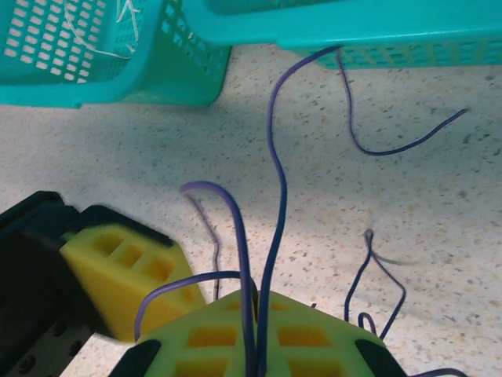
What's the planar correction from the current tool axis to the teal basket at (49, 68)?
left 22.4 centimetres; up 4.6 centimetres
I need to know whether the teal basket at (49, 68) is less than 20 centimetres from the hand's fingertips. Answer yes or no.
no
